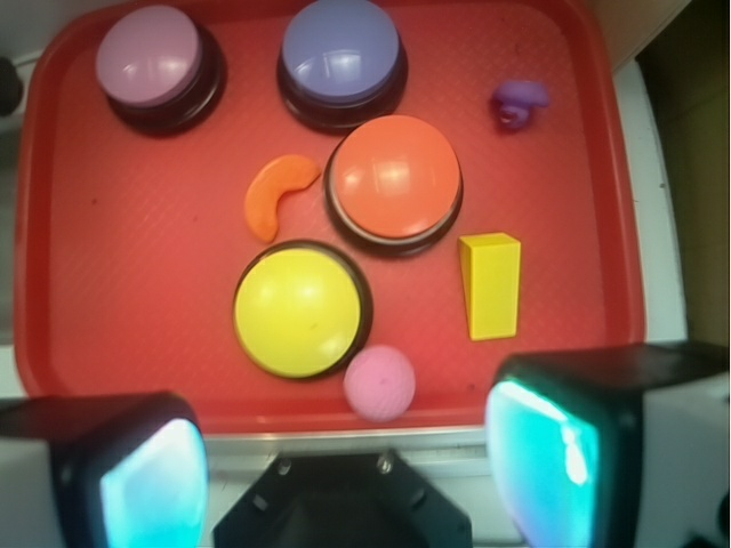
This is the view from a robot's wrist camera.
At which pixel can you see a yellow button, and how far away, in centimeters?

(299,309), 20.7 cm

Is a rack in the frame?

No.

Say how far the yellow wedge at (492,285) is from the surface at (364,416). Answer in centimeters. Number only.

11.0

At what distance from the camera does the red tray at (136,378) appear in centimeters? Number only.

25.0

